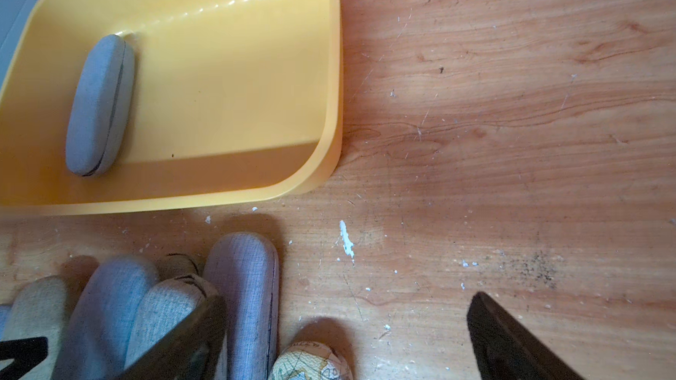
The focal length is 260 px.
> Is the gripper more to the left than the map-printed case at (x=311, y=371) is?
No
> How far must the end effector move forward until its tips are level with the map-printed case in cm? Leave out the unit.
3.1
> What is the vertical displacement of the map-printed case from the gripper axis in the tool frame in cm? Leave out the unit. Use signs: + is down.
10.3
